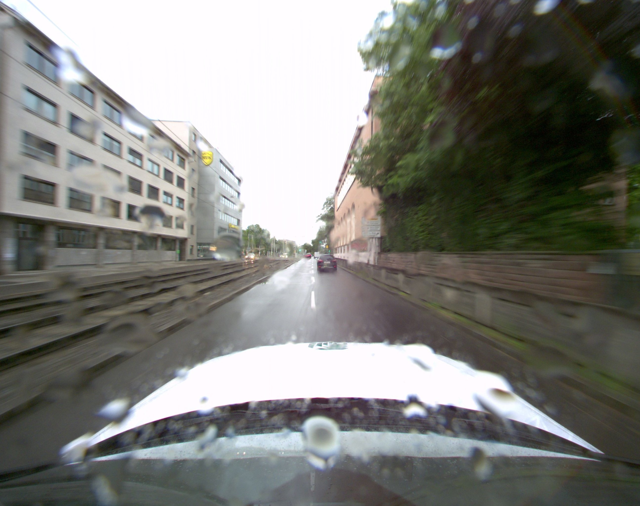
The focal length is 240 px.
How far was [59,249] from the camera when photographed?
60.7 ft

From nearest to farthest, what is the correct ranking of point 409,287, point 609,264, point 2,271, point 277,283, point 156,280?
point 609,264
point 409,287
point 277,283
point 156,280
point 2,271

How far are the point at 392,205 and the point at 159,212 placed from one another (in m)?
29.8

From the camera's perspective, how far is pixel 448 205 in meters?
9.85

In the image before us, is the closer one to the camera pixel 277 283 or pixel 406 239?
pixel 277 283

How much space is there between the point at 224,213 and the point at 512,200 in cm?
4652

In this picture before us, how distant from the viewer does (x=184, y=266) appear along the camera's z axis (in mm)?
29599

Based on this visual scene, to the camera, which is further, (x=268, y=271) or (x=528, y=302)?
(x=268, y=271)

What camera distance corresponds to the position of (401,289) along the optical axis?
8.49 m

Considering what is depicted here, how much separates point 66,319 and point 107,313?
701mm

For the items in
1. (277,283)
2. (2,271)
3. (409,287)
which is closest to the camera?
(409,287)

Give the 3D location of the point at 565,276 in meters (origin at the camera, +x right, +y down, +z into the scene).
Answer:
(5.01, 0.52, 4.98)

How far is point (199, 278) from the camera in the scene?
1425 cm

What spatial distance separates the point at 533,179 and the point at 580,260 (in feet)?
9.05

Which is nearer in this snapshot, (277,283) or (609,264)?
(609,264)

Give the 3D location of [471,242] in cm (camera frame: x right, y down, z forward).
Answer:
(526, -30, 858)

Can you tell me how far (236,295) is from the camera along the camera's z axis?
29.2 ft

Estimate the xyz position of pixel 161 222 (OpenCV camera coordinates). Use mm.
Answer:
(-21132, -3678, 31114)

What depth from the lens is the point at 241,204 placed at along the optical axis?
185 ft

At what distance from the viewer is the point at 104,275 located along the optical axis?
18.0 meters

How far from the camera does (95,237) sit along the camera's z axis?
855 inches

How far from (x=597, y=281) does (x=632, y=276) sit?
79 centimetres

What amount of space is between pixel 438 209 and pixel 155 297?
1151cm
